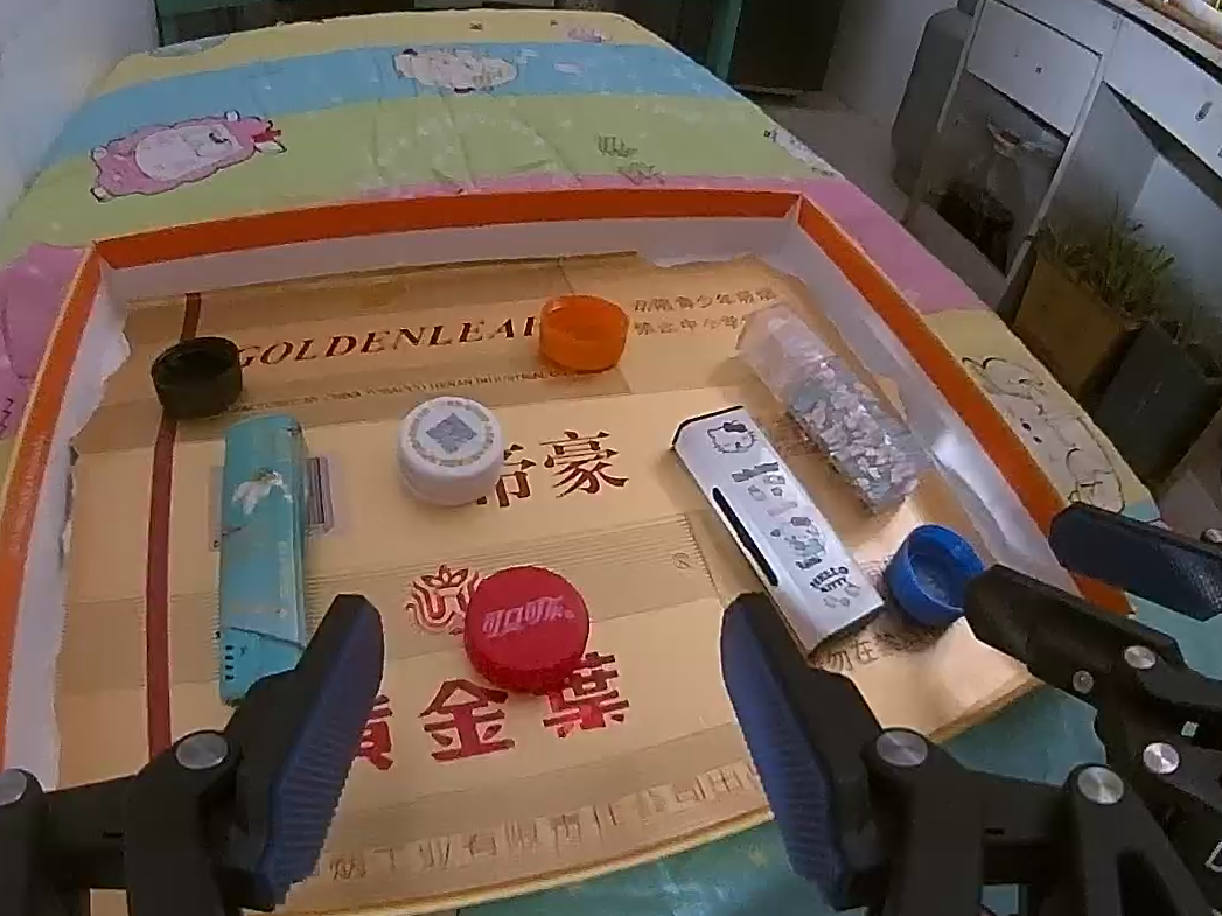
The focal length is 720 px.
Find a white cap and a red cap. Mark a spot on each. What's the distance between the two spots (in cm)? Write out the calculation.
White cap: pixel (452, 448), depth ~ 19.3 cm
Red cap: pixel (528, 629), depth ~ 16.1 cm
Gap in the image plane ~ 4.6 cm
Depth gap = 19.3 - 16.1 = 3.2 cm
Straight-line distance = sqrt(gap in the image plane**2 + depth gap**2) = sqrt(4.6**2 + 3.2**2) = 5.6 cm
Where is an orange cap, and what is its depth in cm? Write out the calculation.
Position in the image: (584, 331)
Opposite edges: (536, 334), (628, 334)
Span in the image = 628 - 536 = 92 px
Real span ~ 3.1 cm
Distance from the camera = focal length * real span / span in the image = 720 * 3.1 / 92 = 24.3 cm
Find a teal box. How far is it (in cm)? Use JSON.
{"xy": [263, 553], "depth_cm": 16.4}
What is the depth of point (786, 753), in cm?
8.4
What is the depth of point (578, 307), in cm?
24.9
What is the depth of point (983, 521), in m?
0.21
